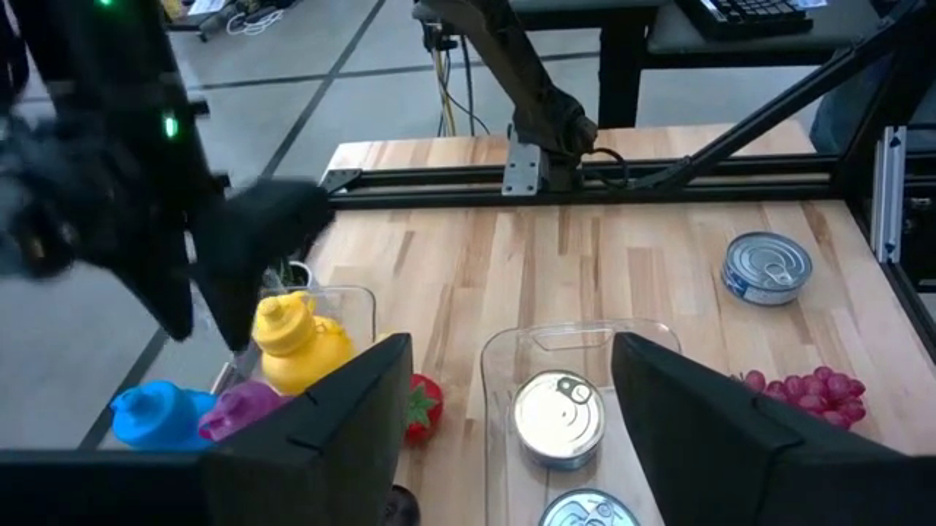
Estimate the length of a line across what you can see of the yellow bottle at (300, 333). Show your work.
Physical span ~ 6.2 cm
Endpoints: (262, 359), (326, 317)
Span in the image = sqrt((326 - 262)**2 + (359 - 317)**2) = 77 px
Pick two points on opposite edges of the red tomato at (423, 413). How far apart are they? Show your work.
Physical span ~ 6.0 cm
Endpoints: (420, 443), (428, 379)
Span in the image = sqrt((428 - 420)**2 + (443 - 379)**2) = 64 px
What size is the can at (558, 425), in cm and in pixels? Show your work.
Physical span ~ 8.7 cm
Endpoints: (558, 371), (558, 469)
Span in the image = 469 - 371 = 98 px
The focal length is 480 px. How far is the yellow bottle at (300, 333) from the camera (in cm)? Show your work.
Distance = focal length * physical span / span in the image = 480 * 6.2 / 77 = 38.6 cm
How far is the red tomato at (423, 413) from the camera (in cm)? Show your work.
Distance = focal length * physical span / span in the image = 480 * 6.0 / 64 = 45.0 cm
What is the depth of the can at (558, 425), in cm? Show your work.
Distance = focal length * physical span / span in the image = 480 * 8.7 / 98 = 42.6 cm
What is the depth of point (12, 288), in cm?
216.1
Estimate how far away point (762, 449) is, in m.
0.060
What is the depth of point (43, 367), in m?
1.813
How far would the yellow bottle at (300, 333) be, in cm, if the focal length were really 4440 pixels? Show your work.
Distance = focal length * physical span / span in the image = 4440 * 6.2 / 77 = 357.5 cm
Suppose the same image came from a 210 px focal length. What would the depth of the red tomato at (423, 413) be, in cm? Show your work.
Distance = focal length * physical span / span in the image = 210 * 6.0 / 64 = 19.7 cm
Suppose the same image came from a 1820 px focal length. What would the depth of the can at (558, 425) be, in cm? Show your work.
Distance = focal length * physical span / span in the image = 1820 * 8.7 / 98 = 161.6 cm
